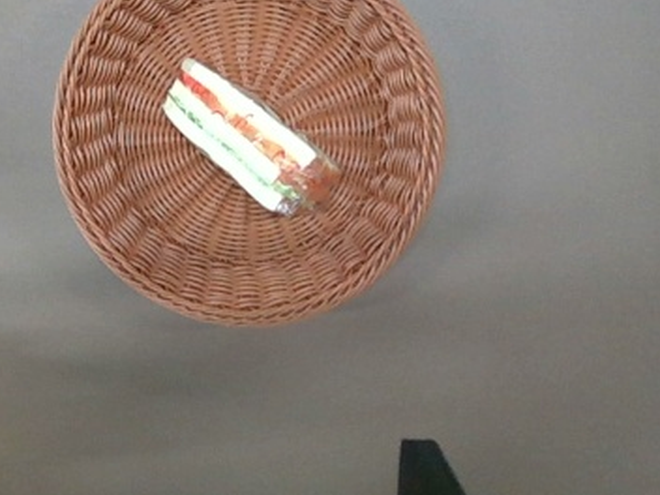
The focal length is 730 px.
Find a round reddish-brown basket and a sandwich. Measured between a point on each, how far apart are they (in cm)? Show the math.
Round reddish-brown basket: pixel (128, 229), depth ≈ 59.2 cm
Sandwich: pixel (244, 139), depth ≈ 50.1 cm
Gap in the image plane ≈ 11.4 cm
Depth gap = 59.2 − 50.1 = 9.1 cm
Total distance = √(gap in the image plane² + depth gap²) = √(11.4² + 9.1²) = 14.6 cm
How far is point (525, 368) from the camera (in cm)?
62.5
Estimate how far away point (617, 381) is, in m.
0.624
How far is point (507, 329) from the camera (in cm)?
61.9
